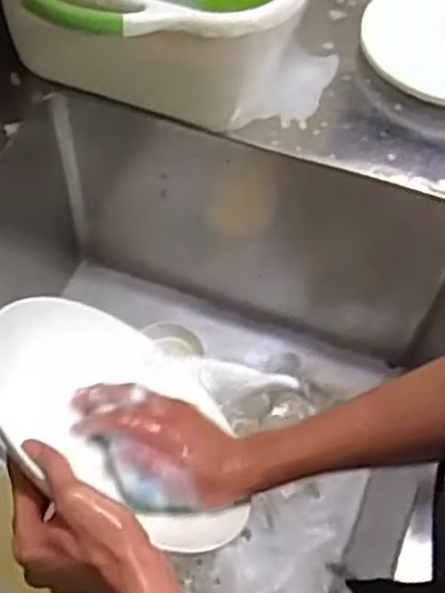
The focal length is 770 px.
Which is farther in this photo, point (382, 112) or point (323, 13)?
point (323, 13)

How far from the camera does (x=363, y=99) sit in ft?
3.048

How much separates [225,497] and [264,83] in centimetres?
47.9

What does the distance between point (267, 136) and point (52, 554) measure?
54.3 centimetres

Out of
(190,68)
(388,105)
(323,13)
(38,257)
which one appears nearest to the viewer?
(190,68)

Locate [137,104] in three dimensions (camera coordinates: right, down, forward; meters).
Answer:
(-0.096, -0.217, 0.856)

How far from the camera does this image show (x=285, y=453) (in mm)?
618

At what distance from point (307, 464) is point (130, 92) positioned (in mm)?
451

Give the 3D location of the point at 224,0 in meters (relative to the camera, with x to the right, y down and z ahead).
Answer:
(0.001, -0.310, 0.803)

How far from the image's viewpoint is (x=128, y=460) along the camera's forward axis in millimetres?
594

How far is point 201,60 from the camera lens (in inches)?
32.07

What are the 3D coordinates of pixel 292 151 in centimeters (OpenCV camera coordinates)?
(7.6, -16.2, 86.9)

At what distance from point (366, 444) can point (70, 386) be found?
24.6 cm

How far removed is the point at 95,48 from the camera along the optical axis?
77.7 centimetres

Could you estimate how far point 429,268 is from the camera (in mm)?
1077

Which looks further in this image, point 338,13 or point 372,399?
point 338,13

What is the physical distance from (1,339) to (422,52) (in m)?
0.605

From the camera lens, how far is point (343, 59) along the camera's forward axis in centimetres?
95.7

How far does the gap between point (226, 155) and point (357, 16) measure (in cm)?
27.9

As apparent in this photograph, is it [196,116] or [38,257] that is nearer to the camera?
[196,116]

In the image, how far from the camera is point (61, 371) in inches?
25.91

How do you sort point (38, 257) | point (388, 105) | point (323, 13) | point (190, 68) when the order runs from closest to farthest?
1. point (190, 68)
2. point (388, 105)
3. point (323, 13)
4. point (38, 257)

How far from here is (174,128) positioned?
2.978ft
